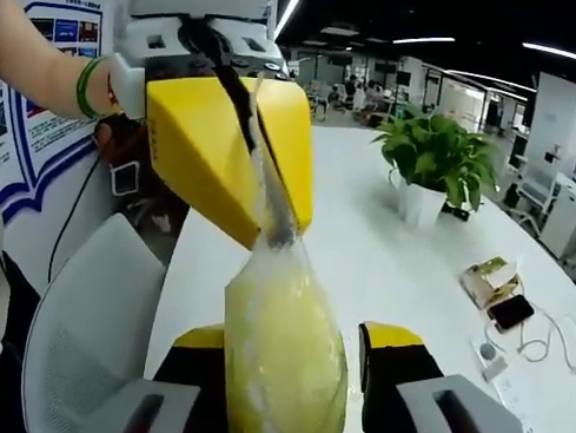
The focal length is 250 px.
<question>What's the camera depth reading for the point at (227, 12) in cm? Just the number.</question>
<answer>10.0</answer>
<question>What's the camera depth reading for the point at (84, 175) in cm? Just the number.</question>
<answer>150.0</answer>
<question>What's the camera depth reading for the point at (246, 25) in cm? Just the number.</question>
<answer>10.7</answer>
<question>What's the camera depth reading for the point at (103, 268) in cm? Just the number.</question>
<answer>33.6</answer>
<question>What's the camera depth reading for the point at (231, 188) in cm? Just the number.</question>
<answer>4.7</answer>
